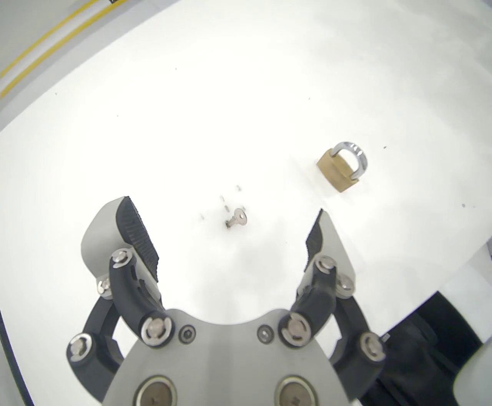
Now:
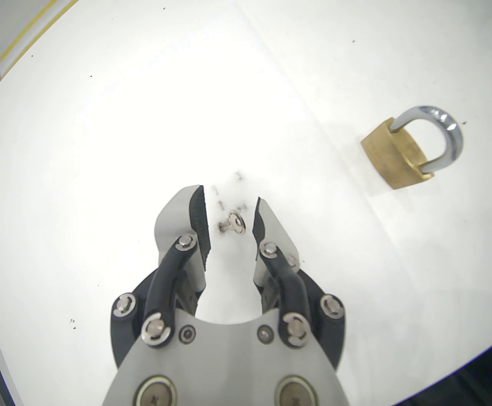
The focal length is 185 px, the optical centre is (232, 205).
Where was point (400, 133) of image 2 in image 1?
[336, 157]
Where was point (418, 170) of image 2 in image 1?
[349, 178]
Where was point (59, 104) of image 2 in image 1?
[88, 136]
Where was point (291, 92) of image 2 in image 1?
[270, 133]
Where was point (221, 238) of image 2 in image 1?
[228, 232]
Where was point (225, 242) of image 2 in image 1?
[231, 234]
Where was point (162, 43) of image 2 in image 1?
[177, 96]
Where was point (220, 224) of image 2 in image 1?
[227, 222]
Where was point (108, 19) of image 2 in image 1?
[129, 73]
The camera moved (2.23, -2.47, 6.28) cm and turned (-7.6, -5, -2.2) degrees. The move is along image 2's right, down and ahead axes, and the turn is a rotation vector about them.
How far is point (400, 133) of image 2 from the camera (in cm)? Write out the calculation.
In image 1: (336, 157)
Lens distortion: too large to triangulate
Depth by eye ≈ 10.9 cm
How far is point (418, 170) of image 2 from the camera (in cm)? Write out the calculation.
In image 1: (349, 178)
Lens distortion: too large to triangulate
Depth by eye ≈ 10.6 cm
